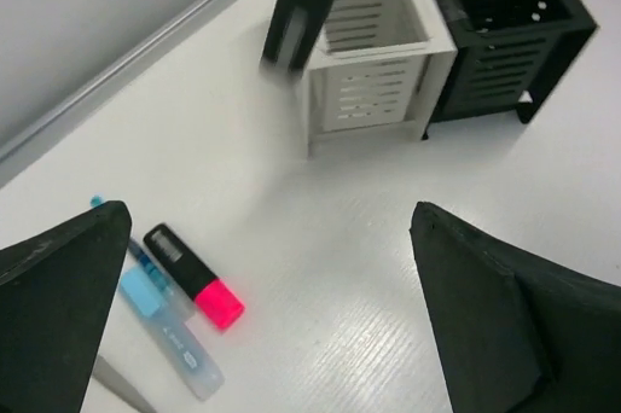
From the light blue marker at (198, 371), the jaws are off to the right as seen in the photo.
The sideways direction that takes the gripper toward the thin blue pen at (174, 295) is left.
